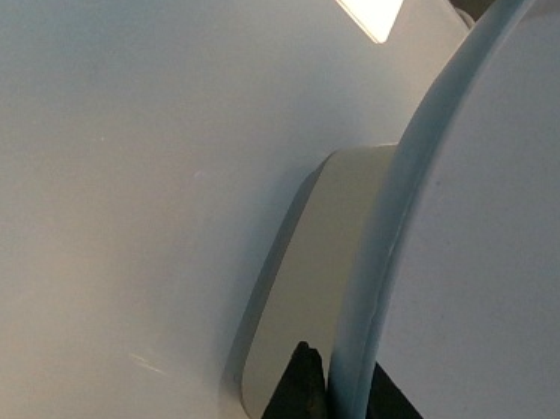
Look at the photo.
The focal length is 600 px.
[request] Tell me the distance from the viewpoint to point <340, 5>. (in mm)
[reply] ~559 millimetres
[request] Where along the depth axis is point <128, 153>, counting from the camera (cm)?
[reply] ~41.8 centimetres
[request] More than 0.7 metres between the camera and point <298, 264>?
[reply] nope
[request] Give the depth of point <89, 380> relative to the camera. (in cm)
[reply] ~39.2 centimetres
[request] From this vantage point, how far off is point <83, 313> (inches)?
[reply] ~15.4 inches
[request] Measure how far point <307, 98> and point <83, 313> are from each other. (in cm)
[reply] ~26.4 centimetres
